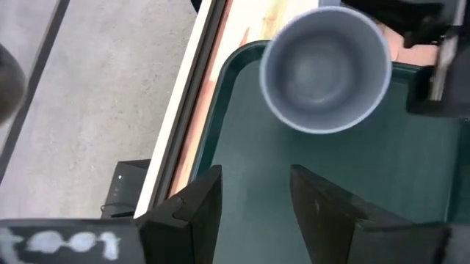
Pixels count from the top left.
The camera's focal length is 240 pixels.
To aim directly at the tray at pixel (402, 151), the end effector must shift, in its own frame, down.
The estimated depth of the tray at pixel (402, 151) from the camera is 317 mm.
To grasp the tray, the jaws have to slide right.
